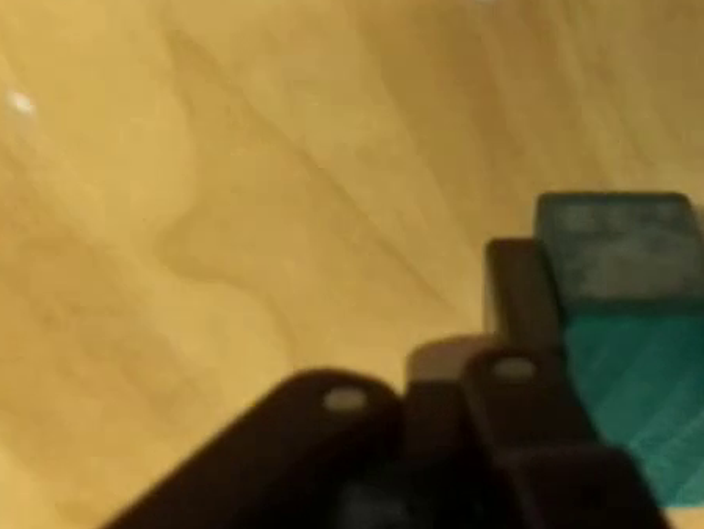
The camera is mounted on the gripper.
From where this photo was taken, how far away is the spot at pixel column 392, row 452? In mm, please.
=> 119 millimeters.
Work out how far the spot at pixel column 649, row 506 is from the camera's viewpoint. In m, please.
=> 0.095 meters.
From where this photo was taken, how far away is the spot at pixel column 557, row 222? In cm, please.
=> 16.5 centimeters.
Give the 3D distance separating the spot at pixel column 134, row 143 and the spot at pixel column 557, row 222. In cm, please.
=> 12.5 centimeters.
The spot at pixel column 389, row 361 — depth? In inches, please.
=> 11.3 inches.
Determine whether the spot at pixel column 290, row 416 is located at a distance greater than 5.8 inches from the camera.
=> No.
